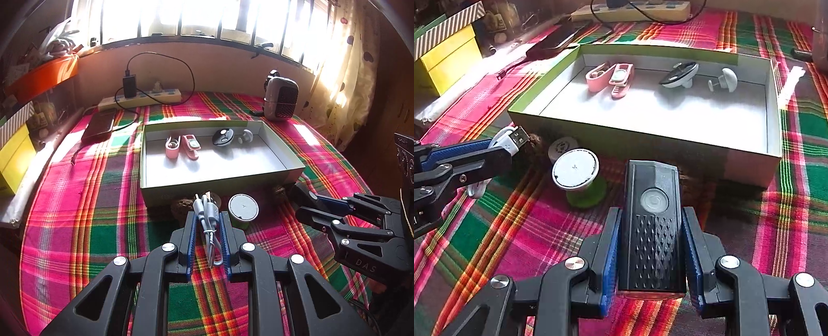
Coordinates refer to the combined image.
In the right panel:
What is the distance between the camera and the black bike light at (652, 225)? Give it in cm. Approx. 10.2 centimeters.
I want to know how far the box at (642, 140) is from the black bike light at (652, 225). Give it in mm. Approx. 90 millimeters.
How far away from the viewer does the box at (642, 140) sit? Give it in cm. Approx. 18.0 centimeters.
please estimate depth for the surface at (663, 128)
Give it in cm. Approx. 22.3 centimeters.
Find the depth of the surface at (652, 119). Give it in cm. Approx. 23.3 centimeters.
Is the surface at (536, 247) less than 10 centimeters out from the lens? Nope.
